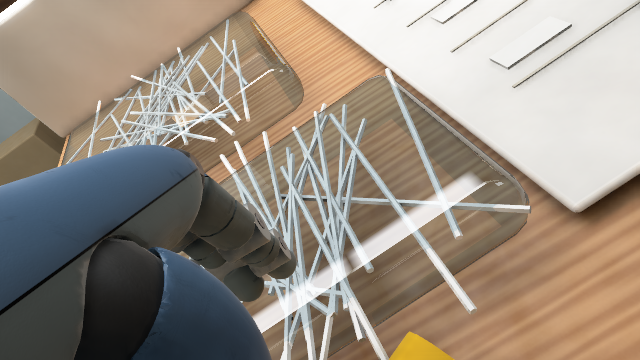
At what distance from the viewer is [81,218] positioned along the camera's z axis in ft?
0.349

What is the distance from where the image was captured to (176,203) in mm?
155

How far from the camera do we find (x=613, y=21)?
49.2 centimetres

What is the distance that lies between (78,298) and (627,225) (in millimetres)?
412

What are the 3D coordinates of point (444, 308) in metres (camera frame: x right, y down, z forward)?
(0.114, 0.117, 0.395)

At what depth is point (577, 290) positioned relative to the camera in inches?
13.80

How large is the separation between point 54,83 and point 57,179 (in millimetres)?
1307

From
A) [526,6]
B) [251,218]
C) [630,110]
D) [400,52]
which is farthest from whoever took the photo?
[400,52]

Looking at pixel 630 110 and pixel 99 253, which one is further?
pixel 630 110

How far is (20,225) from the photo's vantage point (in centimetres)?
9.1

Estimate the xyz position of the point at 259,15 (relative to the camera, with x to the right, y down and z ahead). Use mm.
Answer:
(-161, -439, 1154)

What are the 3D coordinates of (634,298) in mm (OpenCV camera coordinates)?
(238, 90, 328)

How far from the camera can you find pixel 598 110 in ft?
1.397

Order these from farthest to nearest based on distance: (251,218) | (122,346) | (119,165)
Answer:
(251,218), (119,165), (122,346)

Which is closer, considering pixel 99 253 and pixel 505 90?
pixel 99 253

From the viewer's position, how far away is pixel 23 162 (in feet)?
7.172

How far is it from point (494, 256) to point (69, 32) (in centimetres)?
120.7

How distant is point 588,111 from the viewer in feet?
1.413

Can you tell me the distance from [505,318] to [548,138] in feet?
0.615

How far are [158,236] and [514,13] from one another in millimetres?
604

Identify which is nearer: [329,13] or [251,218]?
[251,218]

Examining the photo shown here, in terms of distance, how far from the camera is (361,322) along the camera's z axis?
35.6 cm

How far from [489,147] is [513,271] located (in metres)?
0.158
